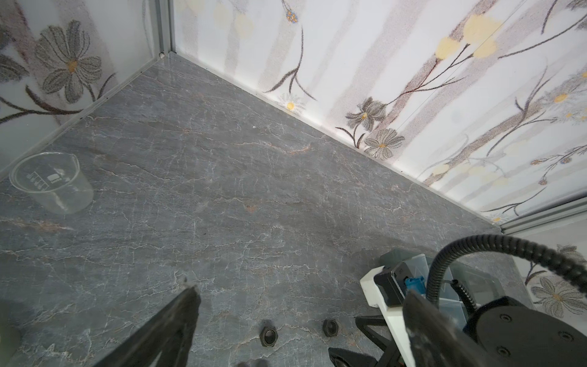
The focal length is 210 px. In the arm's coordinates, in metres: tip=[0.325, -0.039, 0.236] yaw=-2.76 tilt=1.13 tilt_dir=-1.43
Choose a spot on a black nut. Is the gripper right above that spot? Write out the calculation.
Black nut: at (267, 337)
Where the gripper would land: (221, 320)
Gap right in the image: about 0.063 m
Gap up in the image: about -0.015 m
Image right, in the arm's axes = (cos(yaw), sin(yaw)) = (cos(-2.76), sin(-2.76)) = (-0.928, -0.372)
Image up, in the arm's axes = (-sin(yaw), cos(yaw)) = (0.372, -0.928)
Move = gap right * image right + gap up * image up = 0.063 * (-0.928, -0.372) + (-0.015) * (0.372, -0.928) = (-0.064, -0.010) m
New position = tip + move = (0.325, -0.039) + (-0.064, -0.010) = (0.261, -0.049) m
Distance to move = sqrt((-0.064)^2 + (-0.010)^2) = 0.065 m
Lined up (within 0.02 m)? 0.065 >= 0.02, so no
